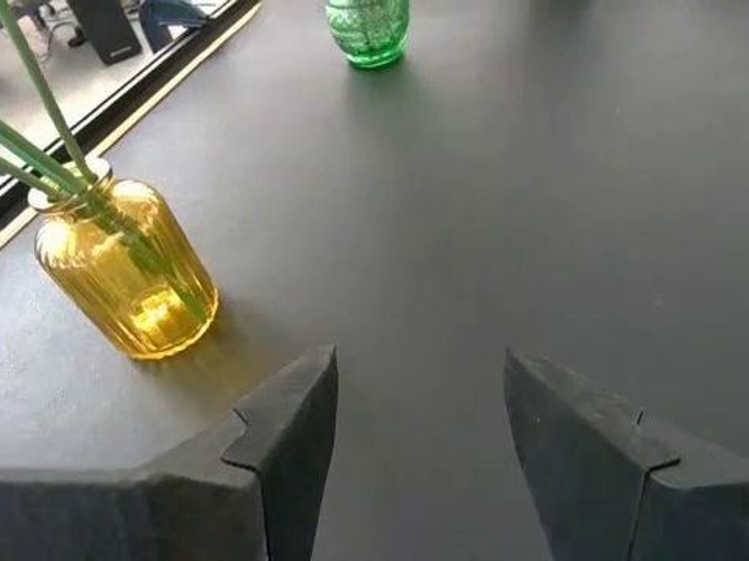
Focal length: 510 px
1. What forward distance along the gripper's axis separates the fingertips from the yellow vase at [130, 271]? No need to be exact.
0.13 meters
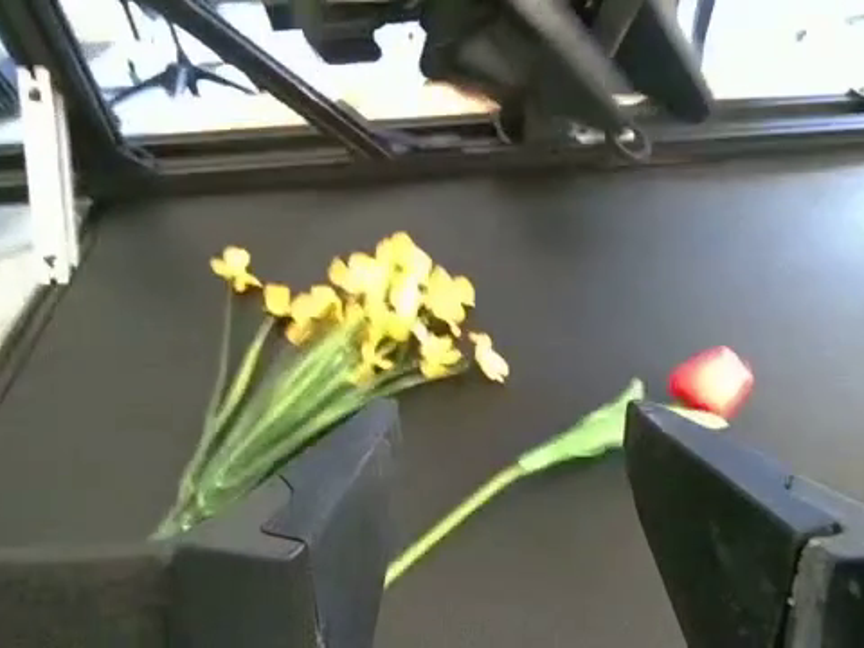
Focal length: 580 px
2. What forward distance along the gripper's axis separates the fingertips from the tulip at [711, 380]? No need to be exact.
0.17 meters
